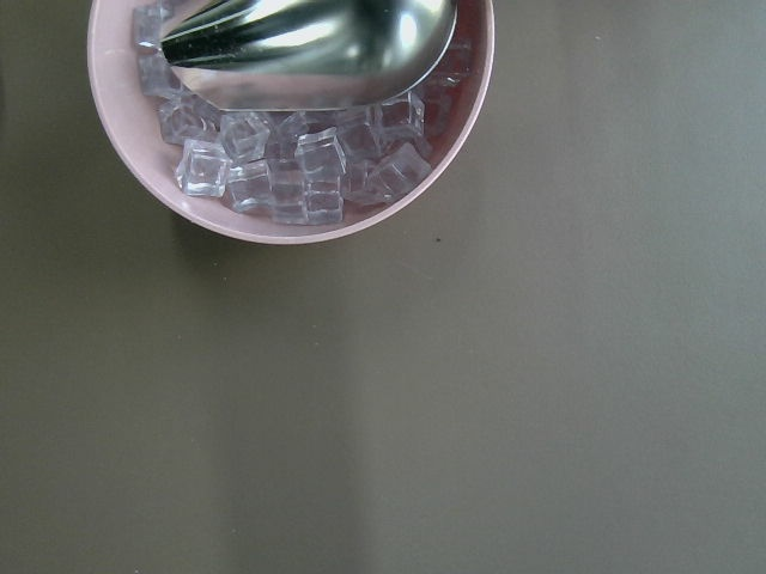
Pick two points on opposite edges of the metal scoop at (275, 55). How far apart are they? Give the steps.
Physical size ~ 14.0 cm
Edge pixels: (165, 55), (441, 55)
Apparent size = 441 - 165 = 276 px
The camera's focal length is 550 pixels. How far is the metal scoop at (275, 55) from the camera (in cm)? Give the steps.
Distance = focal length * physical size / apparent size = 550 * 14.0 / 276 = 27.9 cm
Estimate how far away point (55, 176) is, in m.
0.373
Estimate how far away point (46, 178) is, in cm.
37.4
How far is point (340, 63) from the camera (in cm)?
26.5
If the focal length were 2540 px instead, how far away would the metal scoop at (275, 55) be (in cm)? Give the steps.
Distance = focal length * physical size / apparent size = 2540 * 14.0 / 276 = 128.8 cm
